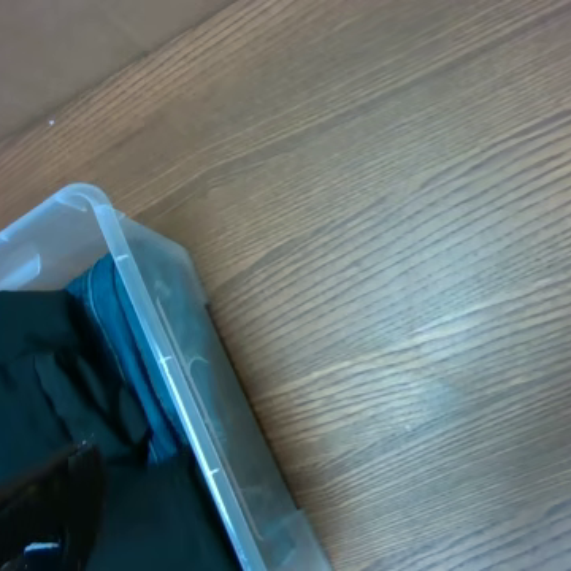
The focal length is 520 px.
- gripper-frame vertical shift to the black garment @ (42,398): Down: 6.9in
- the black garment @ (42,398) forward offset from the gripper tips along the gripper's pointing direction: 9.8in
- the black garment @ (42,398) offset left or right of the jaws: Left: 9.2in
